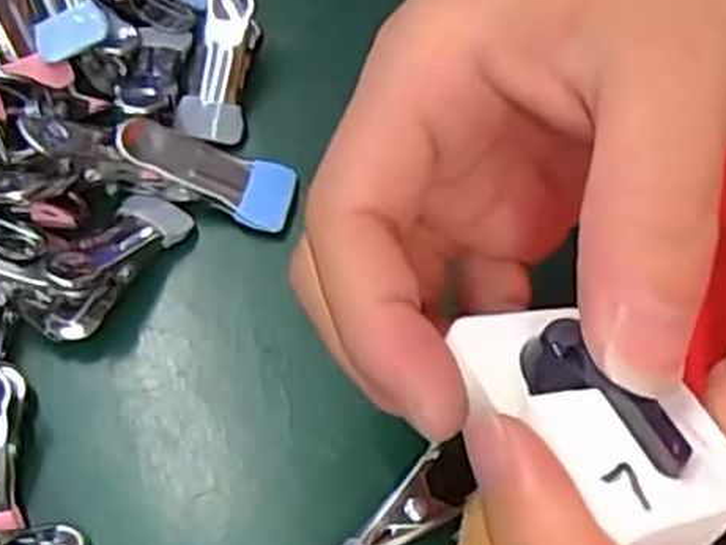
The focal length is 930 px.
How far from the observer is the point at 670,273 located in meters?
0.153

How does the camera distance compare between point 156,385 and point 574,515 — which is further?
point 156,385

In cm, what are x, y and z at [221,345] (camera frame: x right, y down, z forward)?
(-4.1, 2.1, 27.5)

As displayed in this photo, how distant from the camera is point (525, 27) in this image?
0.175 metres

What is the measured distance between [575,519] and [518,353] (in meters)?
0.039

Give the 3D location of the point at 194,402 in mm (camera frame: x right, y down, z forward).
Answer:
(-48, 37, 269)

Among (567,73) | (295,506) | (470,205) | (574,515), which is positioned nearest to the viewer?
(574,515)

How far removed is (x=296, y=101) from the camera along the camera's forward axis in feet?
1.028

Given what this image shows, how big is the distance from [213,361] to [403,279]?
12.1 centimetres

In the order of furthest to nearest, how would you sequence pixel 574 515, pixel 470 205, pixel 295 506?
pixel 295 506
pixel 470 205
pixel 574 515

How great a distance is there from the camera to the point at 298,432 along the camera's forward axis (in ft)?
0.867

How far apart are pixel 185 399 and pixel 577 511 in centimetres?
15.6

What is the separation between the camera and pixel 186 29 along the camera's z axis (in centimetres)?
31.7

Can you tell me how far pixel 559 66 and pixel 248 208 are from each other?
0.131 m

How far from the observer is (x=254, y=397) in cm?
26.9

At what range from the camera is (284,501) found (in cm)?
25.7

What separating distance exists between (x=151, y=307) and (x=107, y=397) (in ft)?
0.095

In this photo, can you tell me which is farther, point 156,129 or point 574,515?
point 156,129

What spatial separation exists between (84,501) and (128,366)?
0.039 metres

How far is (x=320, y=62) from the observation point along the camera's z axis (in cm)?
31.8

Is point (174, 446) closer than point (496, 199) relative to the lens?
No

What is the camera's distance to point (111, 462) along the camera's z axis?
264 mm

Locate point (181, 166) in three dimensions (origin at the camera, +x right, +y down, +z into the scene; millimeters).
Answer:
(-54, -32, 281)
